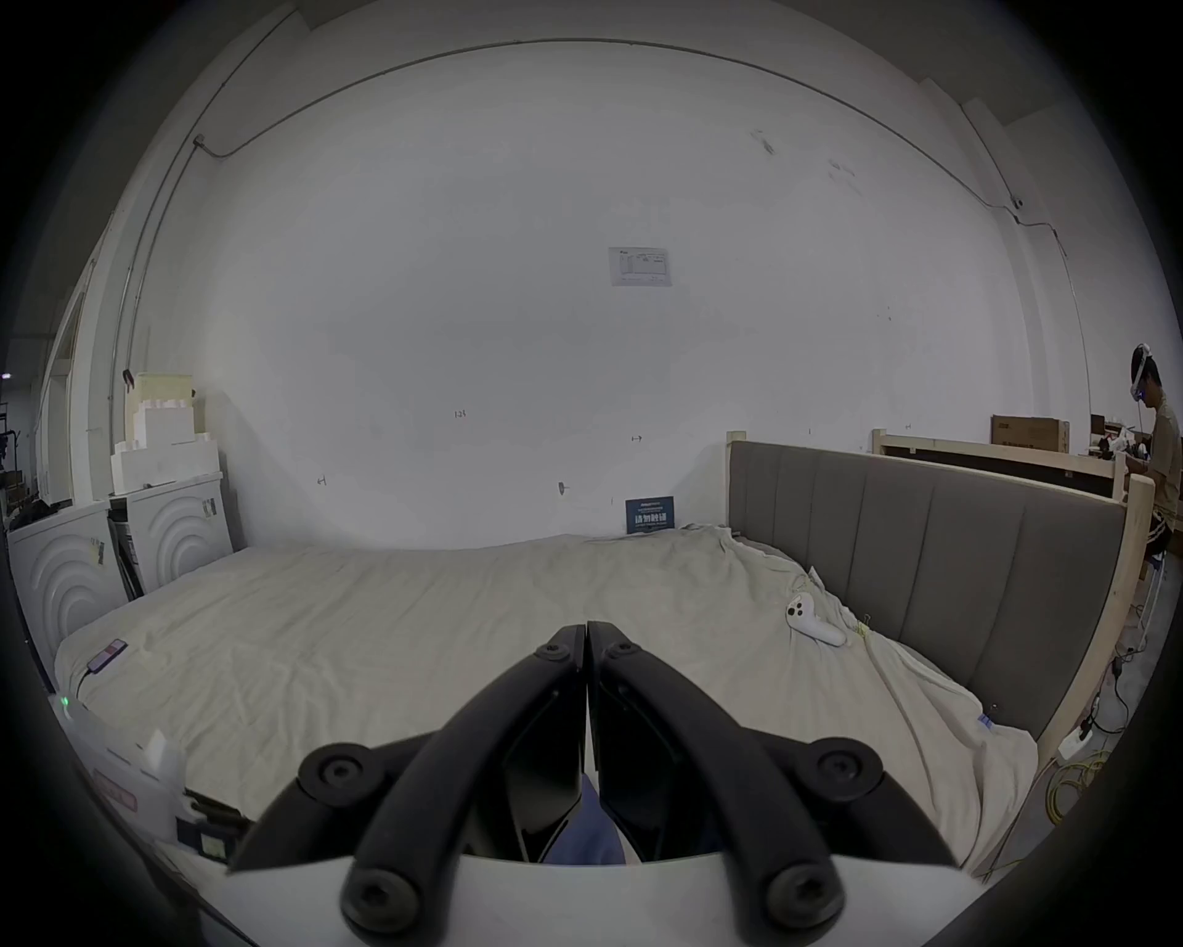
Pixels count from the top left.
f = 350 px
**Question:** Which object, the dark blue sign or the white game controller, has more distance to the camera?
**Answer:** dark blue sign

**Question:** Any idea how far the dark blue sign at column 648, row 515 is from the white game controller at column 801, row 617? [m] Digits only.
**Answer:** 0.765

